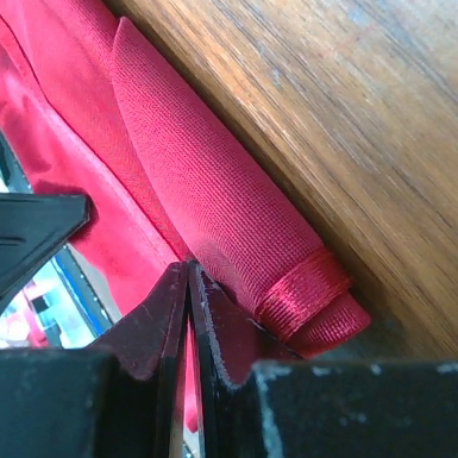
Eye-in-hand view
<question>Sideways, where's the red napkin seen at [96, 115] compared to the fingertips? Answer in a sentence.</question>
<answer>To be in line with the red napkin seen at [96, 115], the fingertips should slide 31 millimeters left.</answer>
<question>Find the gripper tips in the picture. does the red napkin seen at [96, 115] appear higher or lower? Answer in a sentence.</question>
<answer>In the picture, the red napkin seen at [96, 115] appears higher than the gripper tips.</answer>
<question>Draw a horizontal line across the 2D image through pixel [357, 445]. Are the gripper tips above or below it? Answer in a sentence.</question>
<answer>The gripper tips appear above pixel [357, 445] in the 2D image.</answer>
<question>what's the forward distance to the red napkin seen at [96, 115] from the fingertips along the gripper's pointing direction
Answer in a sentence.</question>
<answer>The gripper's remaining advance to be level with the red napkin seen at [96, 115] is 41 millimeters.</answer>
